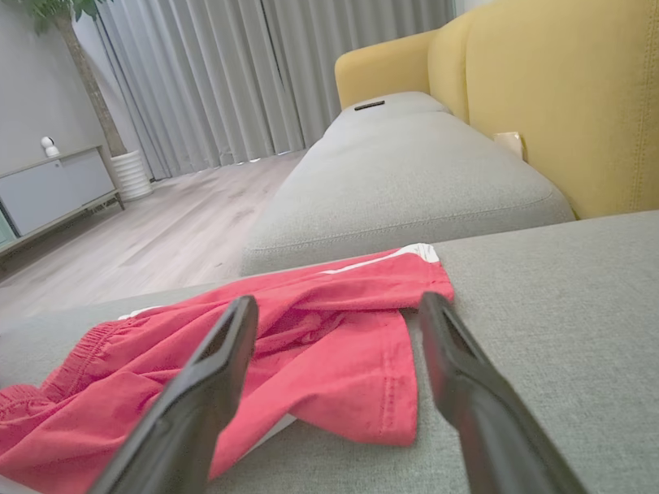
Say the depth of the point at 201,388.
74 mm.
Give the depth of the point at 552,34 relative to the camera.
668 mm.
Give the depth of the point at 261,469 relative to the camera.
206 mm.
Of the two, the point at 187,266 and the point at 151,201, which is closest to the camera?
The point at 187,266.
